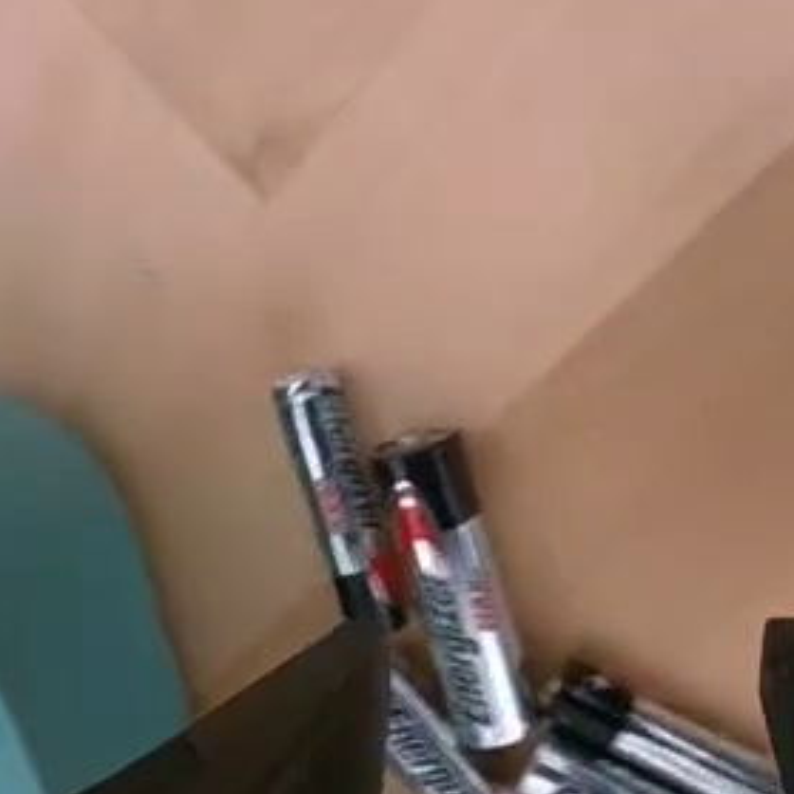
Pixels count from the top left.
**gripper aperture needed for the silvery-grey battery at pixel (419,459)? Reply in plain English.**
Width-wise, the silvery-grey battery at pixel (419,459) comes in at 1.3 cm.

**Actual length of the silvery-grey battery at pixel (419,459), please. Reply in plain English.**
Measured along its longest side, the silvery-grey battery at pixel (419,459) is about 5.0 cm.

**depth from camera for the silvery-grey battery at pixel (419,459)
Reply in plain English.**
The silvery-grey battery at pixel (419,459) sits 13.1 cm from the camera.

